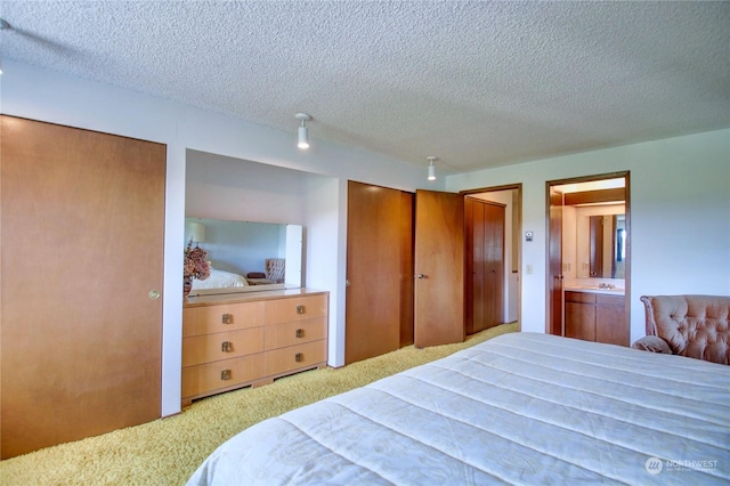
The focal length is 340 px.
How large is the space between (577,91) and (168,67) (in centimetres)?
261

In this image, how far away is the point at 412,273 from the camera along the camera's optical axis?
14.7 feet

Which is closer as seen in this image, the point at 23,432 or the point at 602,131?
the point at 23,432

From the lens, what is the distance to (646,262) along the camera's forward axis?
10.7 feet

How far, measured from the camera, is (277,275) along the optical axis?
3693 mm

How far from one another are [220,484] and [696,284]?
391cm

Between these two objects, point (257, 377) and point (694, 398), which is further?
point (257, 377)

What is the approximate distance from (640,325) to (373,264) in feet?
8.74

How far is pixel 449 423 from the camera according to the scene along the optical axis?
1149 mm

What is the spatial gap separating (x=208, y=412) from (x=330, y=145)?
2549 mm

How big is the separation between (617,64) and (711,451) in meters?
1.94

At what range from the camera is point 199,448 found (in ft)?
6.82

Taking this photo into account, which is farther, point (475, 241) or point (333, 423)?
point (475, 241)

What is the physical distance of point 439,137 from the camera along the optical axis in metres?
3.26

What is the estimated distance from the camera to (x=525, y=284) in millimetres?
4055

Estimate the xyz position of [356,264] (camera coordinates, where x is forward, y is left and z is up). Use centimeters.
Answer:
(371, 9, -23)

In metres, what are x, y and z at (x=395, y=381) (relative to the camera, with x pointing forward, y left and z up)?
(1.50, -0.13, -0.61)

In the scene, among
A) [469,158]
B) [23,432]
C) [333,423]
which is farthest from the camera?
[469,158]

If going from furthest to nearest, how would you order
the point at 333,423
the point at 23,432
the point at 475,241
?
the point at 475,241
the point at 23,432
the point at 333,423

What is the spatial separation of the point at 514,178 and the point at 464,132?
146cm

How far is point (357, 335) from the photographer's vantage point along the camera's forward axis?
3.71 m

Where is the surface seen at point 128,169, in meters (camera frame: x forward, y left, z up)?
(2.30, 1.59, 0.49)

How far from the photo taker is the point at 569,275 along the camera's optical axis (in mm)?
4680
